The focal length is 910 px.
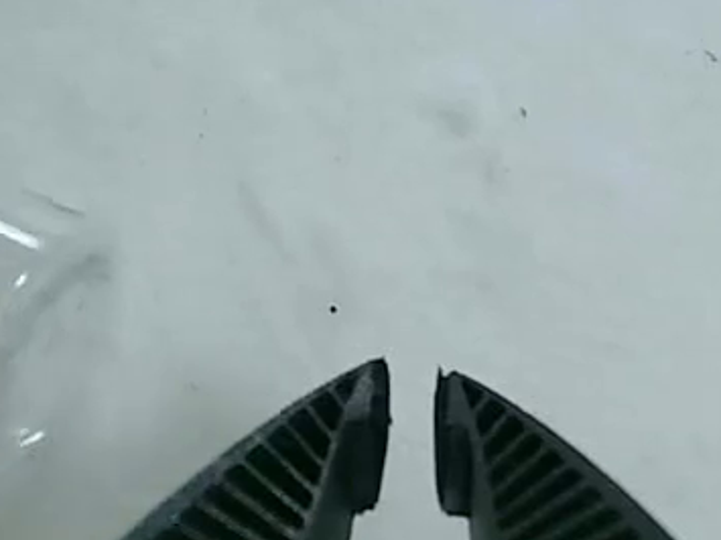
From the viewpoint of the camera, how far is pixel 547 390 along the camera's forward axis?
166 mm

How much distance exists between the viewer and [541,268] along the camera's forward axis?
0.174 metres

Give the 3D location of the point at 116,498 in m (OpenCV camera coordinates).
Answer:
(-0.041, 0.039, 0.162)

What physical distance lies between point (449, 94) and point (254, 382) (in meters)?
0.071

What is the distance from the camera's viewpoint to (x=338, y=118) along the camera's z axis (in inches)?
7.38

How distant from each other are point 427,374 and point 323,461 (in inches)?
2.21

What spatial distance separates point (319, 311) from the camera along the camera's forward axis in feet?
0.569

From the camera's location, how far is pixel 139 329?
17.3cm

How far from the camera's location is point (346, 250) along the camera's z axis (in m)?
0.178

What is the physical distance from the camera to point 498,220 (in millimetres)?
179

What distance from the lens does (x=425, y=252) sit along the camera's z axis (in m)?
0.177

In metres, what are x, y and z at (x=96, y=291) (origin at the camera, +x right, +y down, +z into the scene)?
(-0.048, 0.004, 0.176)

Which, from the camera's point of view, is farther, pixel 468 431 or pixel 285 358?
pixel 285 358

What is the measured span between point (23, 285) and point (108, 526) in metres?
0.048

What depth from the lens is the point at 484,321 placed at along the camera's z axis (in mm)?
172

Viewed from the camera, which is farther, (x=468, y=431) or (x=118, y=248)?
(x=118, y=248)

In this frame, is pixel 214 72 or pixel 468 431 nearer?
pixel 468 431

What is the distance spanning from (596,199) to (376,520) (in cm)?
7.5

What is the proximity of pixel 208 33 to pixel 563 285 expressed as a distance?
3.52 inches

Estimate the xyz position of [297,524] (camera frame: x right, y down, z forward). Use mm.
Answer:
(-7, 29, 104)

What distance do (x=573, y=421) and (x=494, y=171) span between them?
2.06 inches
